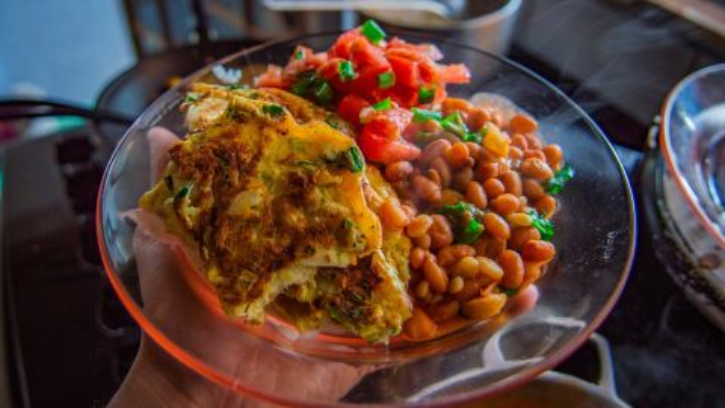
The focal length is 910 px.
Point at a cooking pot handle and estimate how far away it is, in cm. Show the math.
Location: (604, 364)
Endpoints: (597, 333), (613, 396)
Apparent span = √((613 - 597)² + (396 - 333)²) = 65 px
Real span ≈ 3.3 cm
Distance = focal length × real span / apparent span = 910 × 3.3 / 65 = 46.2 cm
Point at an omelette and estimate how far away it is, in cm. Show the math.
Location: (284, 212)
Endpoints: (185, 103), (396, 333)
Apparent span = √((396 - 185)² + (333 - 103)²) = 312 px
Real span ≈ 13.7 cm
Distance = focal length × real span / apparent span = 910 × 13.7 / 312 = 40.0 cm
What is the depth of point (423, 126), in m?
0.465
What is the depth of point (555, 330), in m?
0.410
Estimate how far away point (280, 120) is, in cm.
40.8
